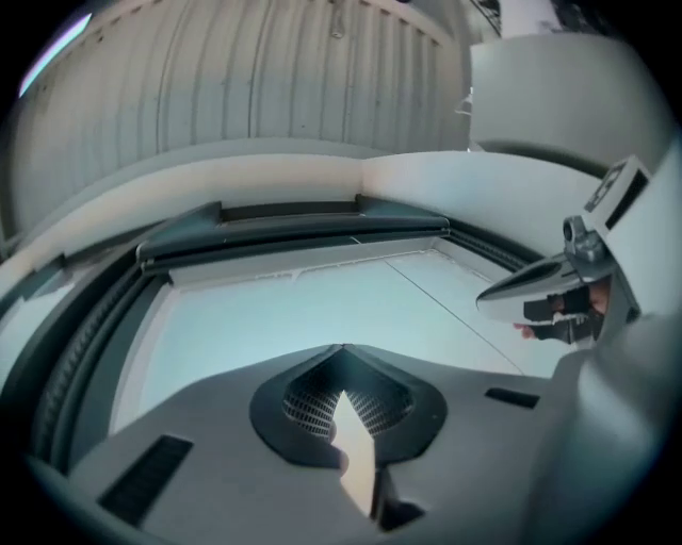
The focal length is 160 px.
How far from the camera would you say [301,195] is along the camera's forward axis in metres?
0.919

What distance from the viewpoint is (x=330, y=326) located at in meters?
0.233

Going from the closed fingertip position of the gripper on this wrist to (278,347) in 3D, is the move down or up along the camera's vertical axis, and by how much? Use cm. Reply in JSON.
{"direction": "down", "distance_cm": 5.0}

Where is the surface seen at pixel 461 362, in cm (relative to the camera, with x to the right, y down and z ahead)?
(17.1, 13.1, 17.7)

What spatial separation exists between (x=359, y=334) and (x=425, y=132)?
198.7 centimetres

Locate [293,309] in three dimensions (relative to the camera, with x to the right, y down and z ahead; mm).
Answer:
(-79, 66, 259)

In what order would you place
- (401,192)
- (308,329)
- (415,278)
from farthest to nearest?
1. (401,192)
2. (415,278)
3. (308,329)

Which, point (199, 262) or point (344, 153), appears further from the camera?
point (344, 153)

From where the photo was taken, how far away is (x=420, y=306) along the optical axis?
0.280 metres

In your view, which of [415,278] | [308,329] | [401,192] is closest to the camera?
[308,329]

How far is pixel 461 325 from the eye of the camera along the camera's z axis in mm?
236

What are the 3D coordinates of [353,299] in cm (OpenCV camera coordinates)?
(2.3, 5.4, 29.1)

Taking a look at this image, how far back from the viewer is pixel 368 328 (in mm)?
232

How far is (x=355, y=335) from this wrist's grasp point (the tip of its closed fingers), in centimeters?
11.8

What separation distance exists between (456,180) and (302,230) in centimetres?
56.1

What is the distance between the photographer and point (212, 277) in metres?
0.280

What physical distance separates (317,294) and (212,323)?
18.6cm

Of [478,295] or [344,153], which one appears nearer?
[478,295]

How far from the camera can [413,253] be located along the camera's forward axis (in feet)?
1.584

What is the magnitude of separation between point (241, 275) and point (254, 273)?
2.8 cm

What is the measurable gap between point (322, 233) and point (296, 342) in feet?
0.671

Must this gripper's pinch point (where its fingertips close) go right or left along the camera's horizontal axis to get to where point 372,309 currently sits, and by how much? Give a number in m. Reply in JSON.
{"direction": "right", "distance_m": 0.046}

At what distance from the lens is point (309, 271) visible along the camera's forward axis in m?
0.359

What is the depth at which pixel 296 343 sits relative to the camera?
203 millimetres

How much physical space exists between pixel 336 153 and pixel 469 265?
1.033 metres

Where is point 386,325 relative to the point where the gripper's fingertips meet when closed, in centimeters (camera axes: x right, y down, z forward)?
(6.3, 3.3, 12.9)

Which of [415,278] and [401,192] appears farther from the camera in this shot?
[401,192]
